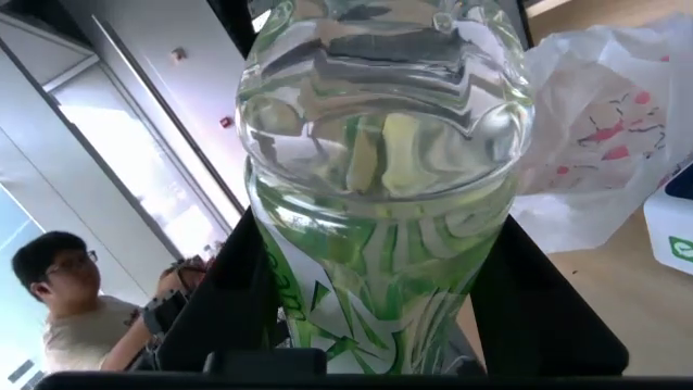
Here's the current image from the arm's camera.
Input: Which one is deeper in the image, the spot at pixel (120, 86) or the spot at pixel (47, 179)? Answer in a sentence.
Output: It would be the spot at pixel (120, 86).
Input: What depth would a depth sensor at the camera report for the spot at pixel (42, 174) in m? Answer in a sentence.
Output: That's 2.39 m.
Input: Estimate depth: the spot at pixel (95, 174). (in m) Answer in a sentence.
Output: Its depth is about 2.51 m.
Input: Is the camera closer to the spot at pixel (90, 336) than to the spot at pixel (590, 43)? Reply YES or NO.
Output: NO
